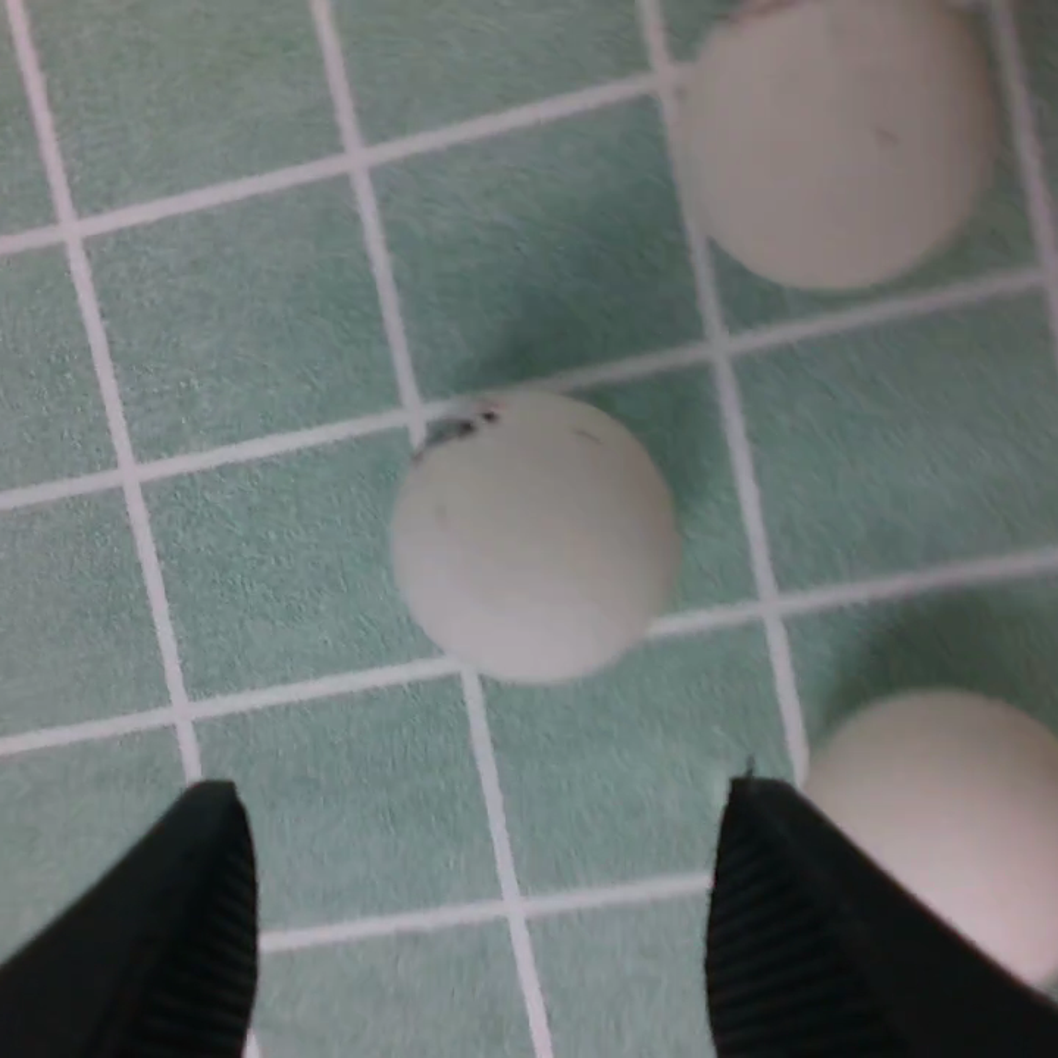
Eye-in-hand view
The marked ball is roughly 0.04 meters across.
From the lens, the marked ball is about 0.18 meters away.
